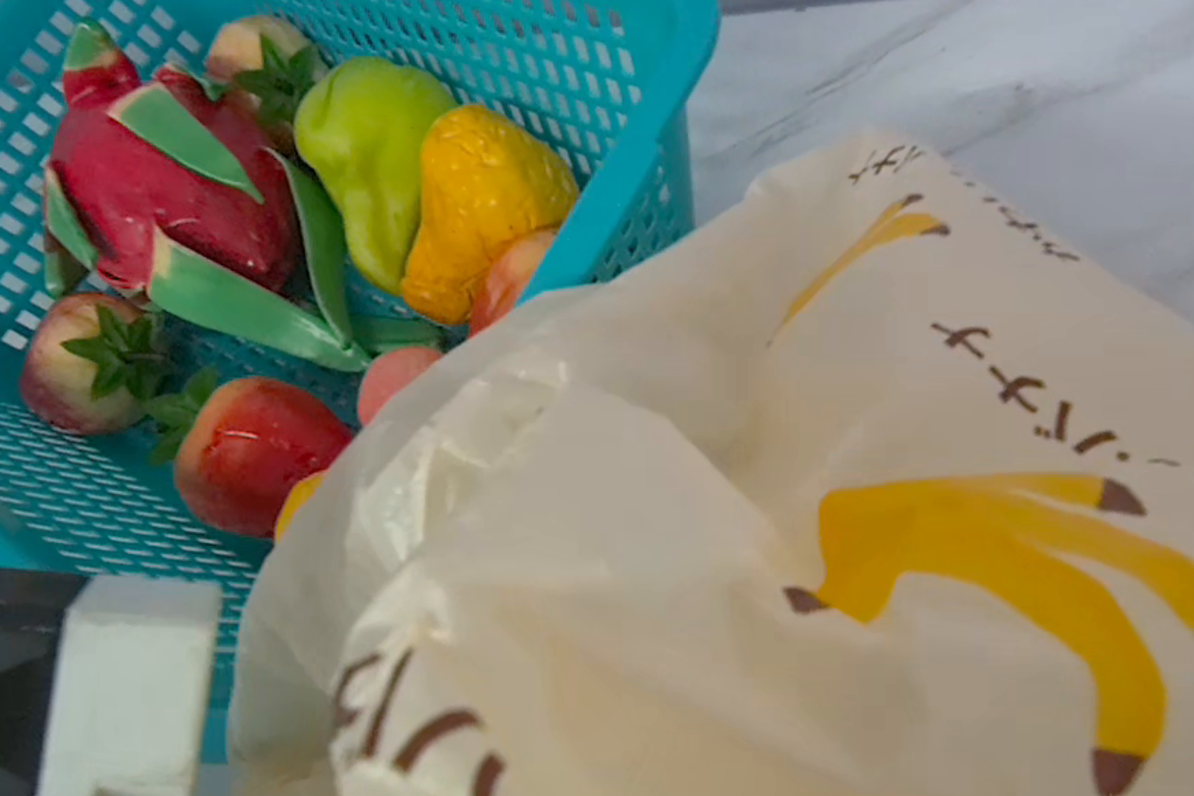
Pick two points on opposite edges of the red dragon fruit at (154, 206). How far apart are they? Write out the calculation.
Actual size ≈ 8.4 cm
Edge pixels: (112, 287), (213, 98)
Apparent size = sqrt((213 - 112)^2 + (287 - 98)^2) = 214 px
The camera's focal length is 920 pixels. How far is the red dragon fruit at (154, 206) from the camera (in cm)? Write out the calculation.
Distance from the camera = focal length * actual size / apparent size = 920 * 8.4 / 214 = 36.1 cm
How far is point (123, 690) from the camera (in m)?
0.124
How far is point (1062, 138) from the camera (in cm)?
34.7
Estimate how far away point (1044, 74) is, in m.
0.359
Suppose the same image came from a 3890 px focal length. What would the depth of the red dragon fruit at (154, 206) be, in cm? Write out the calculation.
Distance from the camera = focal length * actual size / apparent size = 3890 * 8.4 / 214 = 152.7 cm
